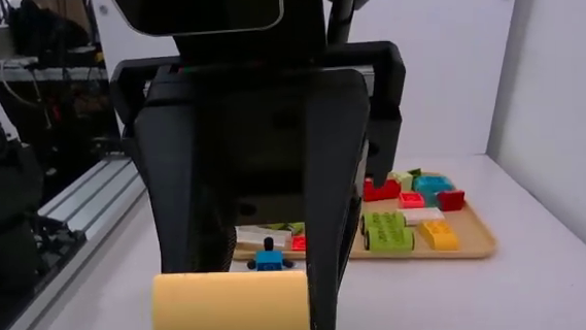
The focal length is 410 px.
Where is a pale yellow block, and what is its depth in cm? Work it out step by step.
Position in the image: (221, 323)
Edge pixels: (154, 326), (309, 322)
Size in the image = sqrt((309 - 154)^2 + (326 - 322)^2) = 155 px
Physical size ≈ 3.1 cm
Distance from the camera = focal length * physical size / size in the image = 410 * 3.1 / 155 = 8.2 cm
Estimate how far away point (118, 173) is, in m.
0.737
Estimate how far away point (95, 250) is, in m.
0.547
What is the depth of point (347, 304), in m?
0.458
